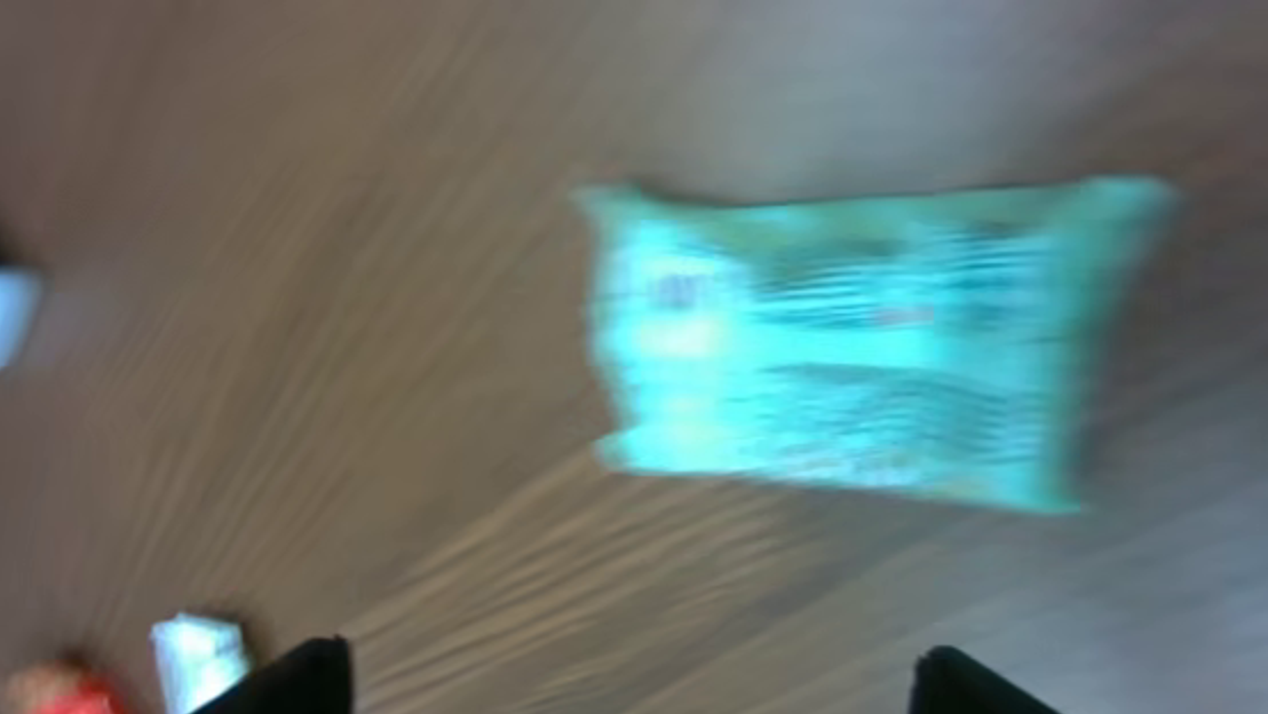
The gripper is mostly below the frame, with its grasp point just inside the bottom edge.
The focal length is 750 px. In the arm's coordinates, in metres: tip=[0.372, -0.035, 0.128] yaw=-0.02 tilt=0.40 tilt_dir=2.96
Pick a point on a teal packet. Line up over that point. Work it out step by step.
Teal packet: at (852, 342)
Spot straight below the gripper: (821, 373)
Gap right in the picture ≈ 0.008 m
Gap up in the picture ≈ 0.010 m
Picture right, in the arm's axes = (cos(yaw), sin(yaw)) = (cos(-0.02), sin(-0.02)) = (1.000, -0.020)
Picture up, in the arm's axes = (-sin(yaw), cos(yaw)) = (0.020, 1.000)
Move = gap right · picture right + gap up · picture up = 0.008 · (1.000, -0.020) + 0.010 · (0.020, 1.000) = (0.008, 0.010) m
New position = tip + move = (0.372, -0.035) + (0.008, 0.010) = (0.380, -0.025) m
Distance to move = √(0.008² + 0.010²) = 0.013 m
Lined up before moving (within 0.02 m)? 0.013 < 0.02, so yes
